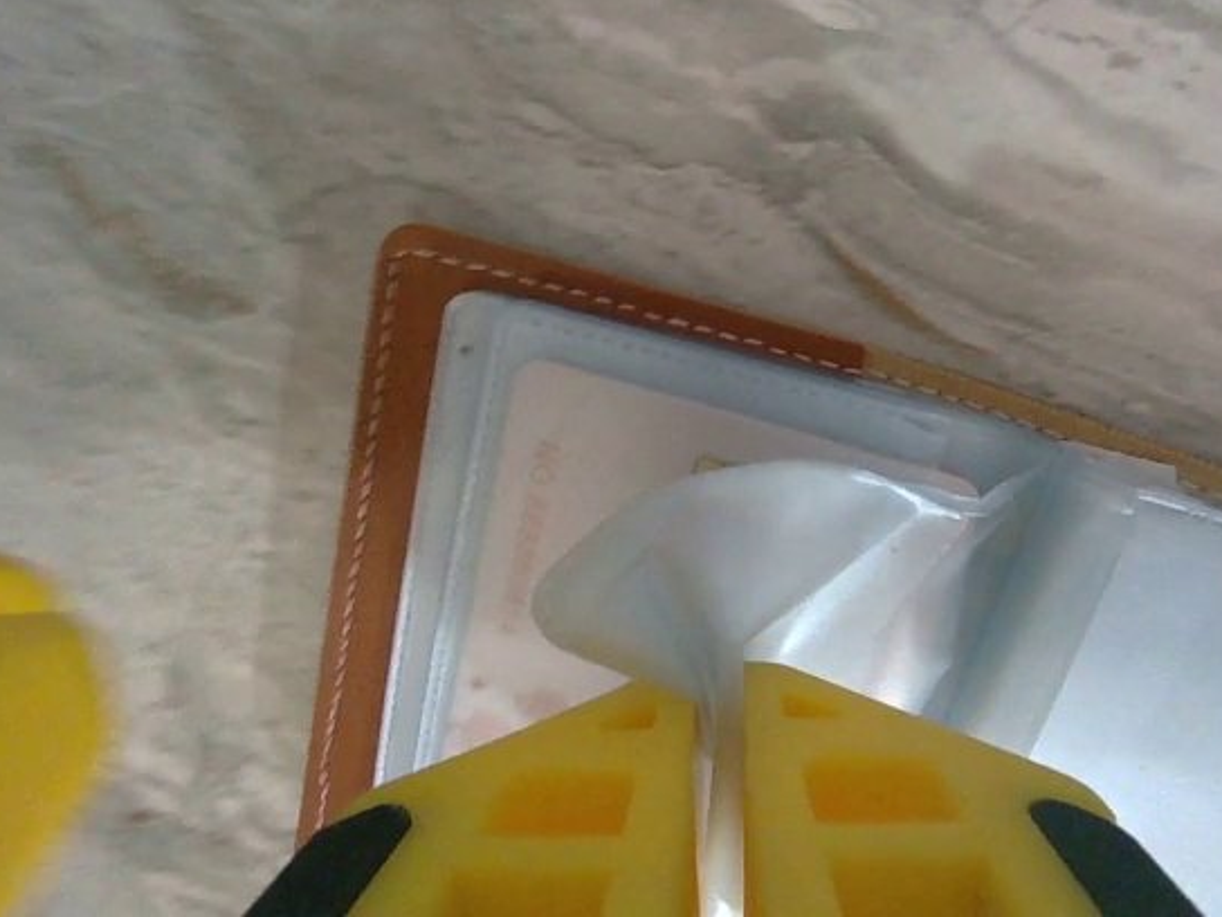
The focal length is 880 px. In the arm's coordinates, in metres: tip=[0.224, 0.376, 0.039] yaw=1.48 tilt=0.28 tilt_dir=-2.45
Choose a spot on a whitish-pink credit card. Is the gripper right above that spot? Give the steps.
Whitish-pink credit card: at (580, 513)
Spot straight below the gripper: (754, 604)
Error right in the picture ≈ -0.021 m
Error up in the picture ≈ 0.014 m
Picture right, in the arm's axes = (cos(yaw), sin(yaw)) = (cos(1.48), sin(1.48)) = (0.091, 0.996)
Picture up, in the arm's axes = (-sin(yaw), cos(yaw)) = (-0.996, 0.091)
Move = error right · picture right + error up · picture up = -0.021 · (0.091, 0.996) + 0.014 · (-0.996, 0.091) = (-0.016, -0.020) m
Goal = tip + move = (0.224, 0.376) + (-0.016, -0.020) = (0.208, 0.356) m
Length of the move = √((-0.016)² + (-0.020)²) = 0.026 m
Lined up (within 0.02 m)? 0.026 ≥ 0.02, so no
